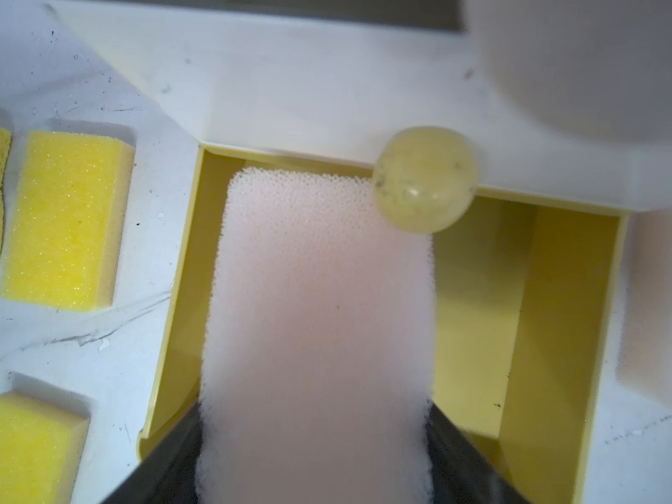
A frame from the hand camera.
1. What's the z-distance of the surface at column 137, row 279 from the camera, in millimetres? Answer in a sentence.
In this image, the depth of the surface at column 137, row 279 is roughly 196 millimetres.
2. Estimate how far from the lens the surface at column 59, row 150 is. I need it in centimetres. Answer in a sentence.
In camera coordinates, the surface at column 59, row 150 has a depth of 18.0 centimetres.
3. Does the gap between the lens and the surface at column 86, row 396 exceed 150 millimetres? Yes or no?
yes
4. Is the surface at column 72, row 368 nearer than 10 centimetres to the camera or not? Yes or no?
no
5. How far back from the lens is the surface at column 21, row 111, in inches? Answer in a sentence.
In camera coordinates, the surface at column 21, row 111 has a depth of 8.0 inches.
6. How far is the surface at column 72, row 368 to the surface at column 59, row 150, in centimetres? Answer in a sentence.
The surface at column 72, row 368 and the surface at column 59, row 150 sit about 14.9 centimetres from each other.
